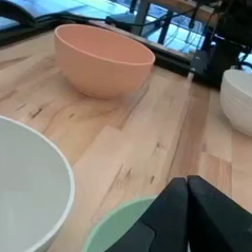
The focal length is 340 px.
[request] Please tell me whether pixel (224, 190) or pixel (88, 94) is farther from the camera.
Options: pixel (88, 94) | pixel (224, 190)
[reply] pixel (88, 94)
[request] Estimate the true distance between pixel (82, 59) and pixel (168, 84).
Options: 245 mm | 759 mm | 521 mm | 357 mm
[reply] 245 mm
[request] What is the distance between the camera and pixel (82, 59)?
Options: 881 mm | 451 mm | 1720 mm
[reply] 451 mm
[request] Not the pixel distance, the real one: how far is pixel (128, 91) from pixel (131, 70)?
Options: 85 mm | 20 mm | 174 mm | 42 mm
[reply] 42 mm
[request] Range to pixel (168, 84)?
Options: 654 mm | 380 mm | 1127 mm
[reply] 654 mm
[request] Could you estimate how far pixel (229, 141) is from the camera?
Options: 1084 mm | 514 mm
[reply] 514 mm
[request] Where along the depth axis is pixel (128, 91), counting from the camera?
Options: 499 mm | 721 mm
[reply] 499 mm
